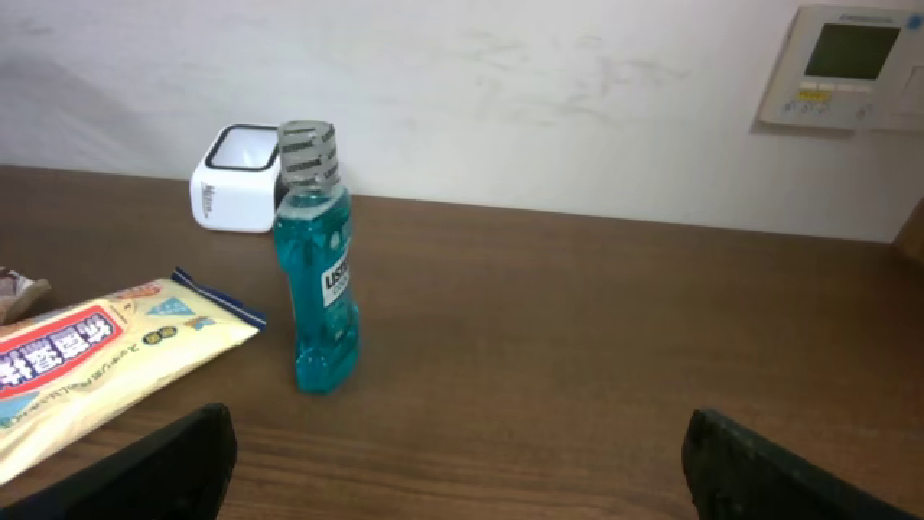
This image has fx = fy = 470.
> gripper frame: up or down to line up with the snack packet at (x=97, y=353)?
Down
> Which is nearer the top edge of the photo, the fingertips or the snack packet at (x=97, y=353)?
The snack packet at (x=97, y=353)
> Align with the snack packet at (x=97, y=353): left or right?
Left
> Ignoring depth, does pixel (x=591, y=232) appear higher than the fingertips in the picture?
Yes
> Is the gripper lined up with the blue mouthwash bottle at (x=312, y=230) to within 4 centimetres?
No
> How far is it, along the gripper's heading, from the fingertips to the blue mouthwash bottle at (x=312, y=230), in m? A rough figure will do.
Approximately 0.18 metres
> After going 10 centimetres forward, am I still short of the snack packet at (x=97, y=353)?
Yes
